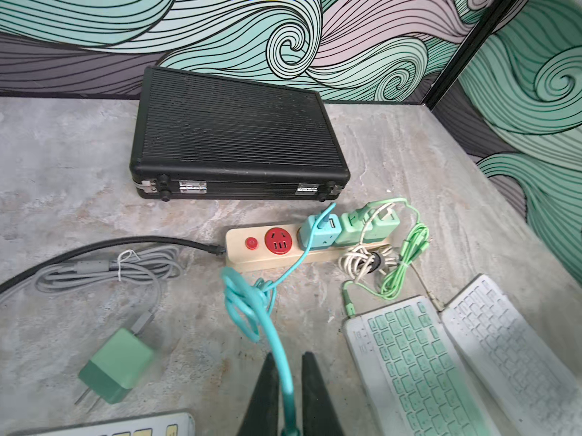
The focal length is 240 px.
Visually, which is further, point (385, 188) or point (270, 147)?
point (385, 188)

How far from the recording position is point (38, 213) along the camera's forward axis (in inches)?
11.27

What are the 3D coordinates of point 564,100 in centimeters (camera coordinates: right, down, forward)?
(57.1, -23.0, 51.7)

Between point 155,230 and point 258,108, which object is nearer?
point 155,230

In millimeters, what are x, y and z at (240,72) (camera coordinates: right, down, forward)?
(-102, -274, 498)

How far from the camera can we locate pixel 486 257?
17.76 inches

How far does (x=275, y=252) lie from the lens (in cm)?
30.9

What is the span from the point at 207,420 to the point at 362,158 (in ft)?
1.518

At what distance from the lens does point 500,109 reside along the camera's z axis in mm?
612

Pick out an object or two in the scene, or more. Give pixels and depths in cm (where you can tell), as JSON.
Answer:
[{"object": "teal rubbery cable", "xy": [248, 302]}, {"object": "black ribbed hard case", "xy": [234, 124], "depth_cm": 36.1}, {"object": "grey veined stone-look tabletop", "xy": [41, 151], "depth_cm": 32.7}, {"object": "smooth beige plastic power strip", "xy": [239, 242], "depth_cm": 30.5}]

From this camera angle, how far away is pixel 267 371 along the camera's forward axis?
8.3 centimetres

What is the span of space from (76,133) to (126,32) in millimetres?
168

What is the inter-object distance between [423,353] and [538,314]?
265 millimetres

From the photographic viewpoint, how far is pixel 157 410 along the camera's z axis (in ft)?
0.736

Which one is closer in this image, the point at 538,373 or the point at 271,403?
the point at 271,403

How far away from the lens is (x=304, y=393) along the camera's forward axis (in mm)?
73

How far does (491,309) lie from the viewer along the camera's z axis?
0.386 m

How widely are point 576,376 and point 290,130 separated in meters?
0.557
